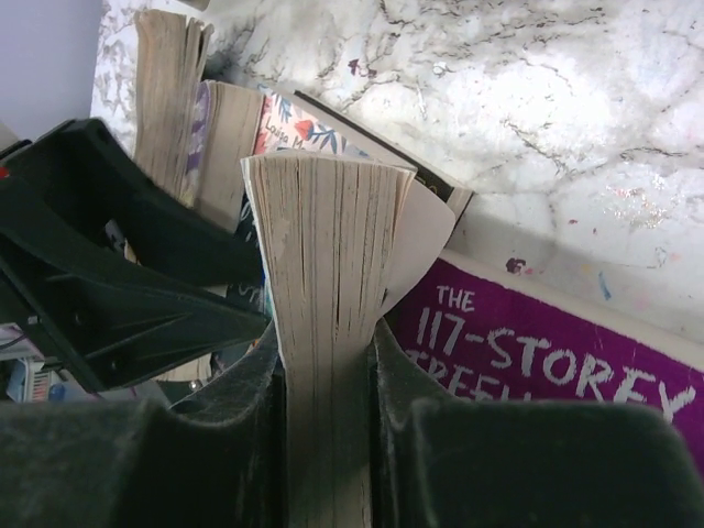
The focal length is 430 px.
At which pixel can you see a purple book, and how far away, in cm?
(528, 352), 15.9 cm

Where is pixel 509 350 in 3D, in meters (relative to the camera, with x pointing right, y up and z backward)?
(0.059, -0.032, -0.165)

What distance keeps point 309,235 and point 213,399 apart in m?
0.04

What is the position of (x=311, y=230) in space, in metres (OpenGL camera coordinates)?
(-0.011, 0.009, -0.107)

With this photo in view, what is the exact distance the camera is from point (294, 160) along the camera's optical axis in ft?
0.34

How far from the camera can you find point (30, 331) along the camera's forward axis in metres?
0.18

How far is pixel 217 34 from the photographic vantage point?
36.2cm

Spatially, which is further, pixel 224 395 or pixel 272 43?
pixel 272 43

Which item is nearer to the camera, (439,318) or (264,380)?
(264,380)

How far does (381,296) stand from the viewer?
4.70 inches

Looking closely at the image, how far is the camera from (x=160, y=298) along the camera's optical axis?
0.19 meters

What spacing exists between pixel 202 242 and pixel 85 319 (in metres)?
0.07

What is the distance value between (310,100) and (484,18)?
0.11 meters

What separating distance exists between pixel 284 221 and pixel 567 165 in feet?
0.42

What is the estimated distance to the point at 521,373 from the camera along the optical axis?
16.1 cm

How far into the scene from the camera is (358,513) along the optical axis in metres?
0.12

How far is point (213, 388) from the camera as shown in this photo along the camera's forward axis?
8.5 cm

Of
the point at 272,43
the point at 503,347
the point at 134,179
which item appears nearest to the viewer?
the point at 503,347
